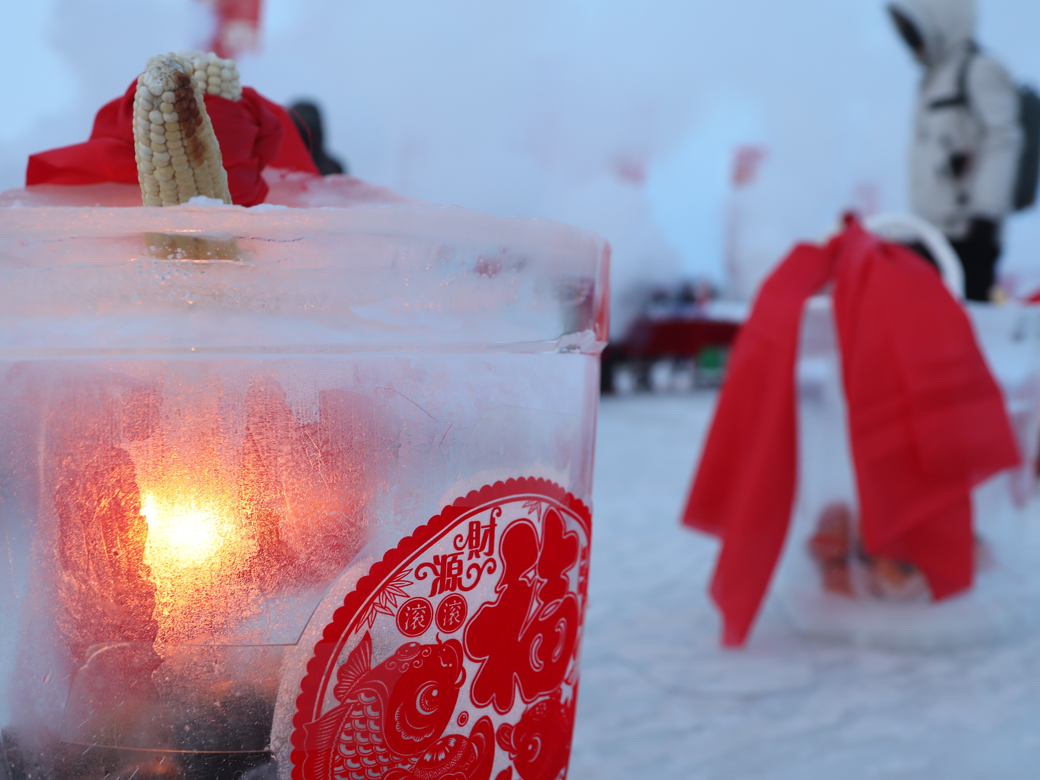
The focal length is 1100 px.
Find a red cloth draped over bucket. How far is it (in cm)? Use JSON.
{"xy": [889, 420], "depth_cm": 80.5}
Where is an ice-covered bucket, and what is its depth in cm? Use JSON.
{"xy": [832, 497], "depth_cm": 90.0}
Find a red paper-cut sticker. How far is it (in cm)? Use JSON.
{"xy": [423, 700], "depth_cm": 36.0}
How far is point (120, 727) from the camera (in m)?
0.344
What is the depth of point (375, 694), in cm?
35.4
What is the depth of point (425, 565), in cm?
35.6
